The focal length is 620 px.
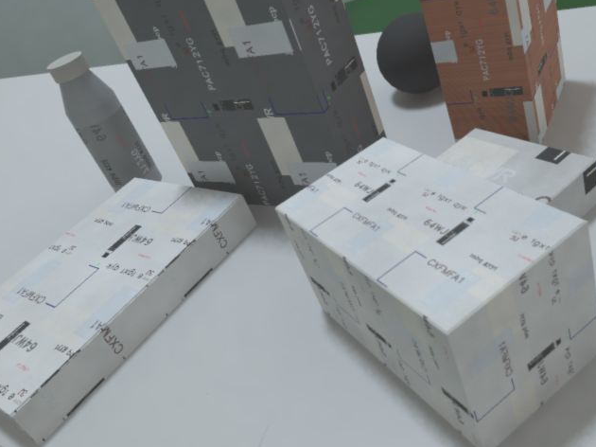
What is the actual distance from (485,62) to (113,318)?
0.912 ft

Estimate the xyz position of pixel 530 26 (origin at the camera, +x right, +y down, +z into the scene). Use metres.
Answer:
(0.144, -0.123, 0.376)

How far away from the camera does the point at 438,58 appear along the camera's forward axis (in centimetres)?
39.8

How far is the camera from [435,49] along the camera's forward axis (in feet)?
1.30

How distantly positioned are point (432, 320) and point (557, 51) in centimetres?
30.3

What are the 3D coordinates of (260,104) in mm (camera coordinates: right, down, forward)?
(-24, -77, 401)

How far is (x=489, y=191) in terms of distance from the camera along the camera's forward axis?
0.869 ft

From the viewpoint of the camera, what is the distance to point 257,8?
35.1 centimetres

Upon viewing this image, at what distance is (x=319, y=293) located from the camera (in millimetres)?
342

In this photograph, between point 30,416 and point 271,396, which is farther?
point 30,416

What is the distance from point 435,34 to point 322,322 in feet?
0.64

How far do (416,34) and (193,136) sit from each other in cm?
19.2

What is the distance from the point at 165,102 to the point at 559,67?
28.9cm

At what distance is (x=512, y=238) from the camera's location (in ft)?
0.78

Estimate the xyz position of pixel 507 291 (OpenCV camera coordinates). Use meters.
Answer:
(0.076, 0.024, 0.221)

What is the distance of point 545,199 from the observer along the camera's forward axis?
12.55 inches

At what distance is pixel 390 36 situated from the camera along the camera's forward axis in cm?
49.3

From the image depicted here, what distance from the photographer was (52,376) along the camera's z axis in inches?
13.99

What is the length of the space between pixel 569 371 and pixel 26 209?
0.54 m
